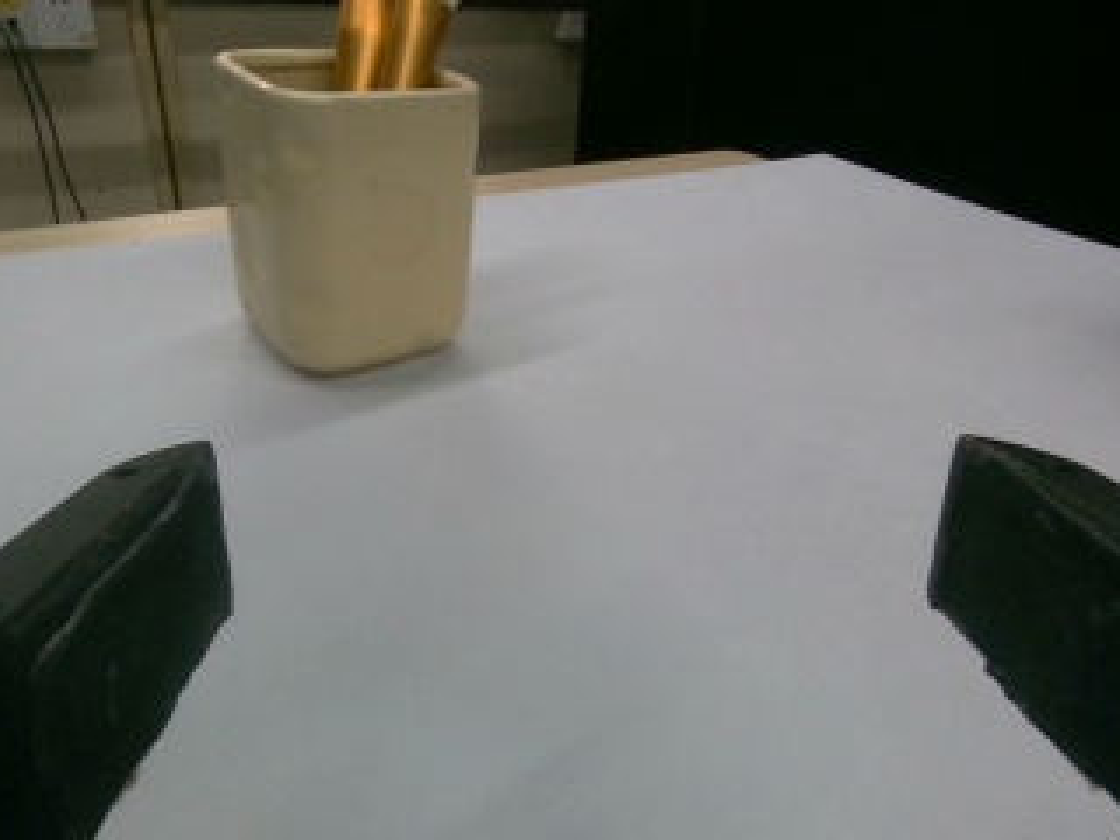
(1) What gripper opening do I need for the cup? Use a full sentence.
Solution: The estimated width of the cup is 9.4 centimeters.
